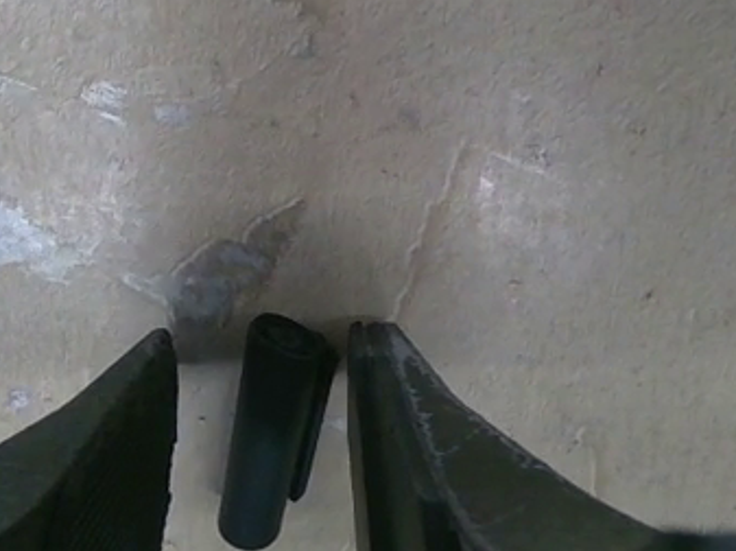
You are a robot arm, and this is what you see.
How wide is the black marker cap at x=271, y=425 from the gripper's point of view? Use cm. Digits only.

1.4

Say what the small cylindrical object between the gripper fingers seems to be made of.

It seems to be made of plastic.

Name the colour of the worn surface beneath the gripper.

The surface is a greyish beige.

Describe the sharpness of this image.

The image is somewhat soft and lacks fine detail.

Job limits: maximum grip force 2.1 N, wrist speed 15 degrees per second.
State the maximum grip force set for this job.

2.1 N

